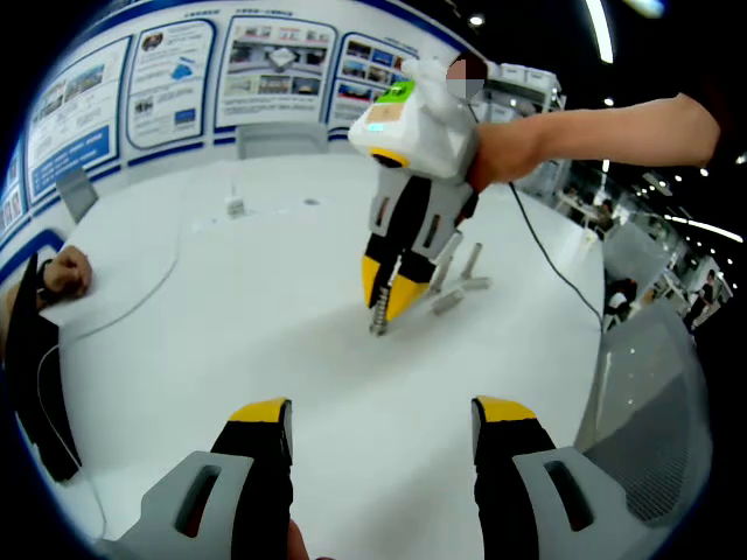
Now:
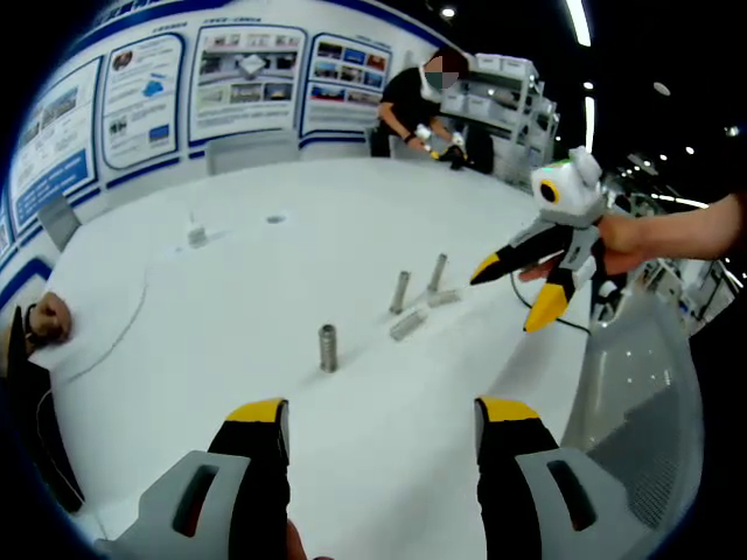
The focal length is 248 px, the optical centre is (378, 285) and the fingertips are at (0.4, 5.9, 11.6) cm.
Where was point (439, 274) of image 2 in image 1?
[473, 262]
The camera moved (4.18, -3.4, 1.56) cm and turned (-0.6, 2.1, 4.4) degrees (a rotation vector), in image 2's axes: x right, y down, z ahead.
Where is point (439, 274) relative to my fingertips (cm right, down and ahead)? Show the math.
In image 1: (473, 262)
Lens distortion: too large to triangulate
Estimated depth ≈ 33.7 cm
Right of the camera ≈ 8.5 cm
Down from the camera ≈ -1.5 cm
Offset = (right, down, depth) − fingertips = (8.5, -1.5, 33.7) − (0.4, 5.9, 11.6) = (8.1, -7.4, 22.1) cm
Would the fingertips close on that exact spot? no
